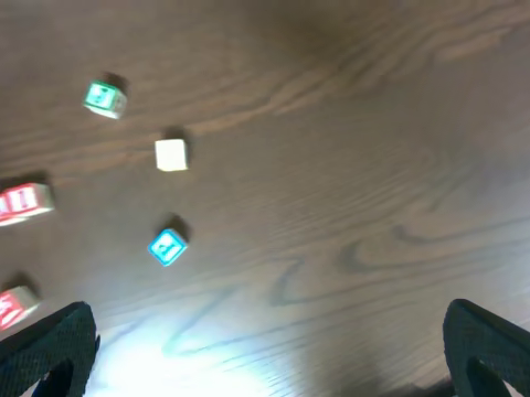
If this image is rotated 90 degrees counterclockwise, would the red-and-white block located at <16, 302> end up above or below the gripper?
=> Below
If the cube located at <106, 99> tows the red-and-white block located at <16, 302> behind it, which way is the pair heading in the image, right or left?
=> Right
To bring the cube located at <106, 99> to the middle of the view, should the image content be dragged left or right?
=> Right
